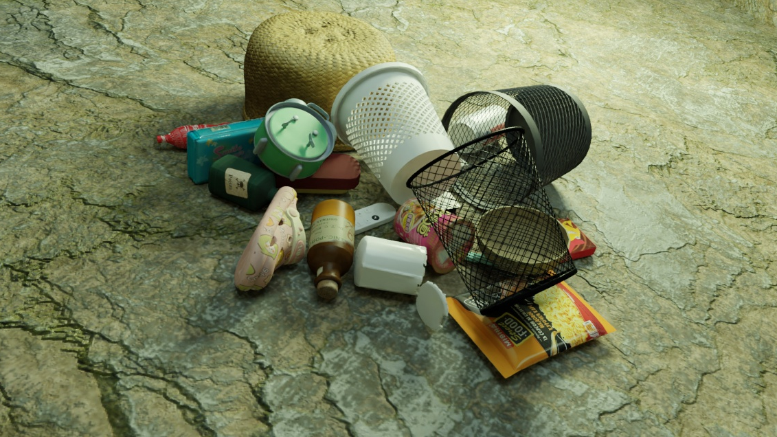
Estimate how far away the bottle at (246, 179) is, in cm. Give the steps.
Opposite edges: (210, 168), (274, 196)
Real size ≈ 11.5 cm
Size in pixels = √((274 − 210)² + (196 − 168)²) = 70 px
Focal length ≈ 630 px
Depth = focal length × real size / size in pixels = 630 × 11.5 / 70 = 103.5 cm
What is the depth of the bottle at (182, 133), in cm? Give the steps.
Opposite edges: (156, 141), (228, 122)
Real size ≈ 13.6 cm
Size in pixels = √((228 − 156)² + (141 − 122)²) = 74 px
Depth = focal length × real size / size in pixels = 630 × 13.6 / 74 = 115.8 cm
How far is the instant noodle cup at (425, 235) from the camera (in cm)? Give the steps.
Opposite edges: (397, 210), (454, 267)
Real size ≈ 13.0 cm
Size in pixels = √((454 − 397)² + (267 − 210)²) = 81 px
Depth = focal length × real size / size in pixels = 630 × 13.0 / 81 = 101.1 cm
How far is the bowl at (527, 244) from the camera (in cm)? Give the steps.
Opposite edges: (477, 238), (567, 238)
Real size ≈ 14.8 cm
Size in pixels = 567 − 477 = 90 px
Depth = focal length × real size / size in pixels = 630 × 14.8 / 90 = 103.6 cm
